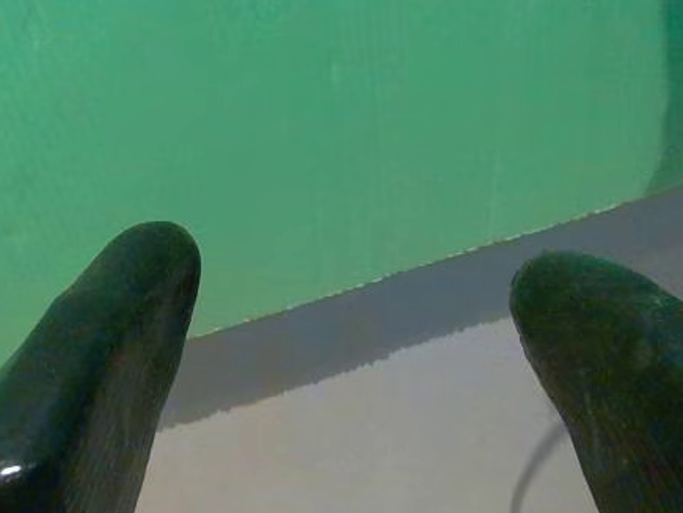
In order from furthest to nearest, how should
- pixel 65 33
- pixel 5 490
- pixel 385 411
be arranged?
pixel 385 411, pixel 65 33, pixel 5 490

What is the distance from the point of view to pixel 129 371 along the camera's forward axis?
0.071m

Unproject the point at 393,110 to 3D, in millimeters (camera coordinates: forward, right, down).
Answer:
(193, 16, -44)

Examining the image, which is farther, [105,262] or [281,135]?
[281,135]

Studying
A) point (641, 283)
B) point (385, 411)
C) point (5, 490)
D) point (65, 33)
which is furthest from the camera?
point (385, 411)

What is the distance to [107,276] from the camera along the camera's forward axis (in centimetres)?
7.9

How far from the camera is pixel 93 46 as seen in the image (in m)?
0.161

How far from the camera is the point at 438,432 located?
0.389 metres

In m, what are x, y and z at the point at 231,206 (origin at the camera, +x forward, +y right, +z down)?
(0.192, -0.033, -0.015)

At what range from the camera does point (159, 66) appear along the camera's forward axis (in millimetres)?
169

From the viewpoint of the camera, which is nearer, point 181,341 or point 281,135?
point 181,341

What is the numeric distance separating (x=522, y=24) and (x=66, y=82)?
132 mm

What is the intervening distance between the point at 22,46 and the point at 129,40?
0.087 feet

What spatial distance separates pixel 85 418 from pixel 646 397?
5.8 cm

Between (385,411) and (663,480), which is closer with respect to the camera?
(663,480)

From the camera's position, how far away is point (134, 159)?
180mm

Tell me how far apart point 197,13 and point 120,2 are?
20 millimetres

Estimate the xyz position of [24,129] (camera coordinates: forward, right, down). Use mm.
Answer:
(167, -86, -34)

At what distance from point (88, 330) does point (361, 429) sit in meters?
0.311

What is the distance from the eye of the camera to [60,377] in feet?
0.205

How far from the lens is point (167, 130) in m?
0.179

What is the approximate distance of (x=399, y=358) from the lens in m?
0.334

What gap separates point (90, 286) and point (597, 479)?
0.067 meters
